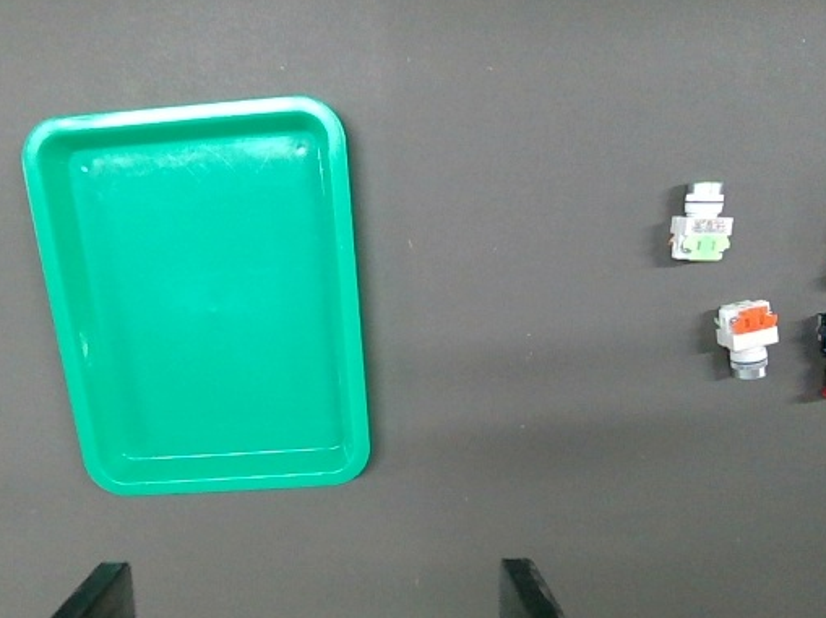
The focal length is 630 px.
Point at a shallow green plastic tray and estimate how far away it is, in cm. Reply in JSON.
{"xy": [193, 224], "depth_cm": 54.5}
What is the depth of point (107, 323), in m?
0.57
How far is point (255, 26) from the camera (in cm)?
50.3
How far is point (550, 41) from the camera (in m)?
0.50
